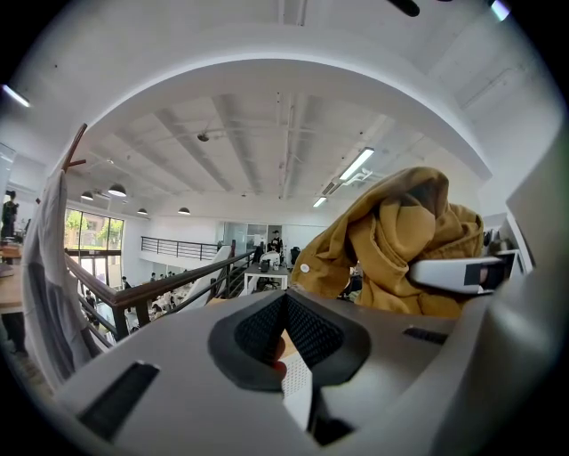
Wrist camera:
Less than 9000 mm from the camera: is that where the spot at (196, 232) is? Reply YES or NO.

YES.

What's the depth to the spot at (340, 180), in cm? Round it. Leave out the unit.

309

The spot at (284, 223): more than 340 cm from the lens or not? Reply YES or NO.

YES.

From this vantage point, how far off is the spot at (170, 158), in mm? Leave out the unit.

3109

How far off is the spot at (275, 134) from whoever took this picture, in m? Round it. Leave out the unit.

2.61

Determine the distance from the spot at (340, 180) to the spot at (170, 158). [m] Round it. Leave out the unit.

4.96

